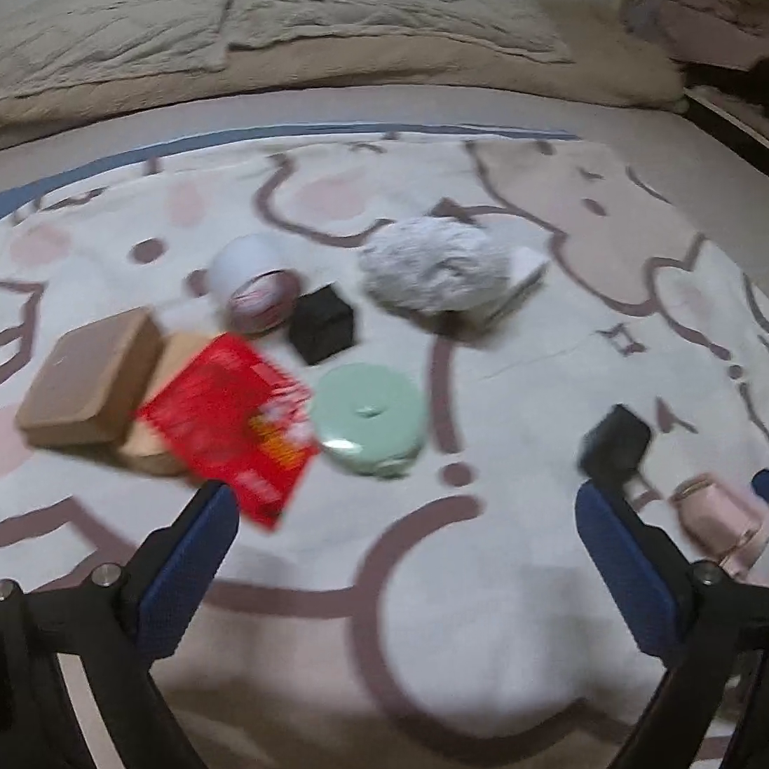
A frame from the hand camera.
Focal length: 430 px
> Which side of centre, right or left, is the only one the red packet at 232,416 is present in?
left
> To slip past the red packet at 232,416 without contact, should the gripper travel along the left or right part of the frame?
right
